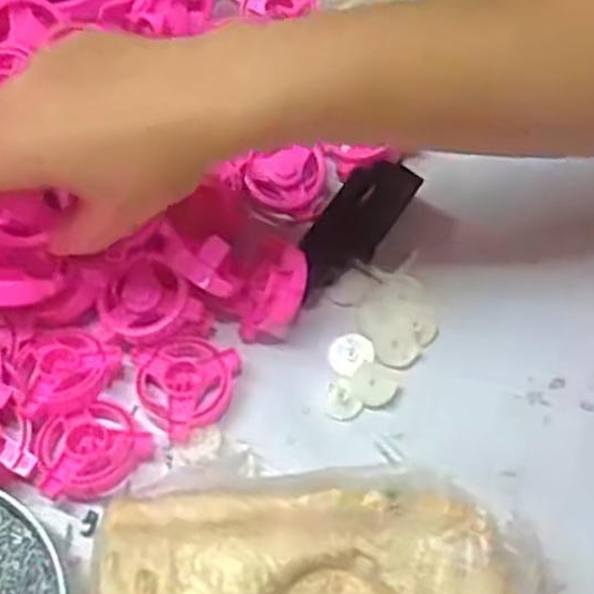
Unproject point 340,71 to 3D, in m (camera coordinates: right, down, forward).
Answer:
(0.017, -0.087, 0.312)

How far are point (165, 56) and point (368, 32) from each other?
0.268ft

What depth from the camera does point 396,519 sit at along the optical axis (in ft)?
1.16

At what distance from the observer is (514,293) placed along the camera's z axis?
0.45 m

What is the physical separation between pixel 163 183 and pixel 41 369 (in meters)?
0.13

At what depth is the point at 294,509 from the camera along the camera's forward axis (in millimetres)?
351

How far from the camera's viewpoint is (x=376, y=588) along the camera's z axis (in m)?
0.36

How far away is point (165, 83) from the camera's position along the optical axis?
31.5 centimetres

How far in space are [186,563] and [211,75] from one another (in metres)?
0.21

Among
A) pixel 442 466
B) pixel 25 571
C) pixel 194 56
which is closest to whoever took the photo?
pixel 194 56

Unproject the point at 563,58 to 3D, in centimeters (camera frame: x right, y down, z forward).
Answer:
(10.5, -9.4, 31.8)

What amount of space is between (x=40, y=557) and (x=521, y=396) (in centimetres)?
25.1

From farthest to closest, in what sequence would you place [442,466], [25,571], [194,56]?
[442,466]
[25,571]
[194,56]

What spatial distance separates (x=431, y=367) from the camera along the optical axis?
0.43 metres

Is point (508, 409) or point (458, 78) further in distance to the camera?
point (508, 409)

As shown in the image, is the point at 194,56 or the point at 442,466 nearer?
the point at 194,56

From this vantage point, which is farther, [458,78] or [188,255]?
[188,255]

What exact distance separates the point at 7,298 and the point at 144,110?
13.6 centimetres

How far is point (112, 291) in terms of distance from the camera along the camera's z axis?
41.7 centimetres

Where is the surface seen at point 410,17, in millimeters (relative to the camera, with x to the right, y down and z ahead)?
(45, -110, 318)

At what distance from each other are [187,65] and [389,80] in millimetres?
79

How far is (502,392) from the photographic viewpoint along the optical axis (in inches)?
16.77

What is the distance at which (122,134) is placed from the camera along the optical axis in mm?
317
